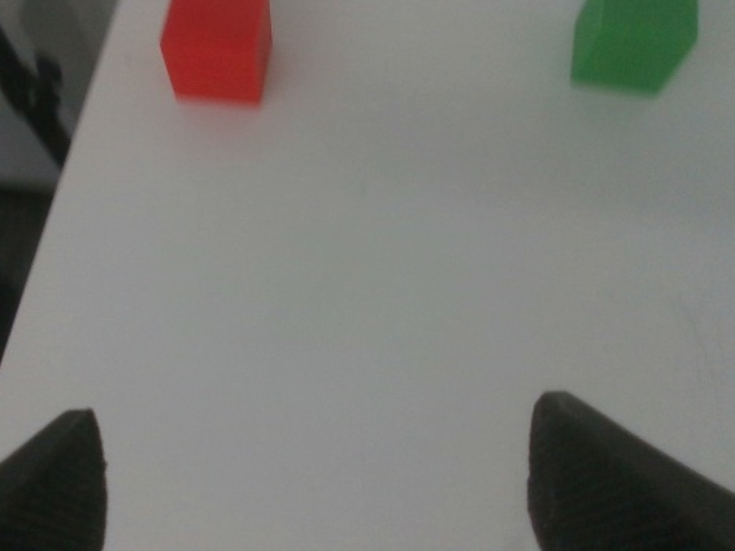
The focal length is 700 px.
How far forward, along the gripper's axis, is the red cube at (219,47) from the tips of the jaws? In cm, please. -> Approximately 28.9 centimetres.
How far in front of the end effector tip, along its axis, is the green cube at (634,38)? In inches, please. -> Approximately 11.9 inches.
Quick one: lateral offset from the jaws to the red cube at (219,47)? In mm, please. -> 46 millimetres to the left.
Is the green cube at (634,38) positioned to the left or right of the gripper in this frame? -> Right.
